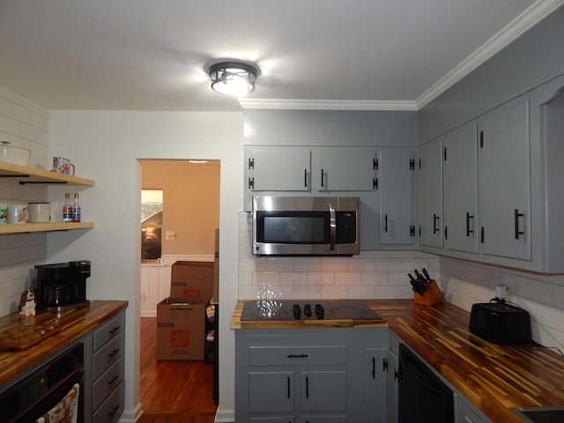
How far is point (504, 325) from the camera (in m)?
1.779
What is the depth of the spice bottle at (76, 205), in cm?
256.6
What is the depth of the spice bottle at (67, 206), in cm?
252.1
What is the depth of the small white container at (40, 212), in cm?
227.7
